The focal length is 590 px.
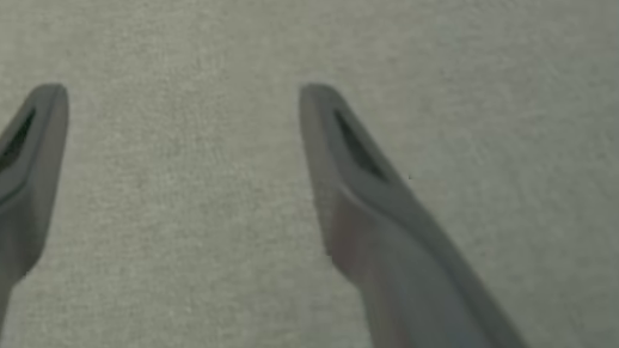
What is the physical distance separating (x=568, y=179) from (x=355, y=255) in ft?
0.543

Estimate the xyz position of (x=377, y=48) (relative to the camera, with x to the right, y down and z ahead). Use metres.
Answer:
(0.030, -0.056, 0.266)

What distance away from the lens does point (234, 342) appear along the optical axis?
21.7 cm

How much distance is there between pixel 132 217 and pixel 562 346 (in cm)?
15.4

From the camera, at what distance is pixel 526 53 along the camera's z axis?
0.845 ft

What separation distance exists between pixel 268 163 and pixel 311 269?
46 millimetres

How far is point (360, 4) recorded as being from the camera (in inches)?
11.04

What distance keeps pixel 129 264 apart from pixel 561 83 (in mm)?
183

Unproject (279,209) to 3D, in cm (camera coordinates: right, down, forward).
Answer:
(-1.2, 1.3, 23.6)

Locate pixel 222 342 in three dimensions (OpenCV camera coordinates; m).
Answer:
(-0.031, 0.059, 0.217)

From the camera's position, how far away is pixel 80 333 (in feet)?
0.728

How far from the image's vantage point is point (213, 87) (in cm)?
26.4

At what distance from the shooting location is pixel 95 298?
227 mm

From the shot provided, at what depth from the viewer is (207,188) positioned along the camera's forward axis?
242 mm

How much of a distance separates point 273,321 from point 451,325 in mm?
154

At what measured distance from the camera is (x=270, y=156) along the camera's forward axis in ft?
0.807

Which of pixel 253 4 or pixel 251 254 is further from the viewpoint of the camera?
pixel 253 4

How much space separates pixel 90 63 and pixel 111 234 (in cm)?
9.7

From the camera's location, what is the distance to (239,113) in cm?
25.6
